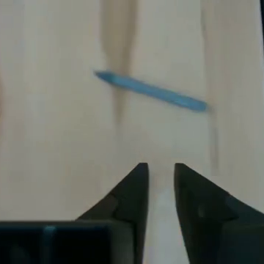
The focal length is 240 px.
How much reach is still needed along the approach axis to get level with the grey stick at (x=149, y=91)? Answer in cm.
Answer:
around 9.1 cm
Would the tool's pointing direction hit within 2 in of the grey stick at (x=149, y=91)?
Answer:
yes
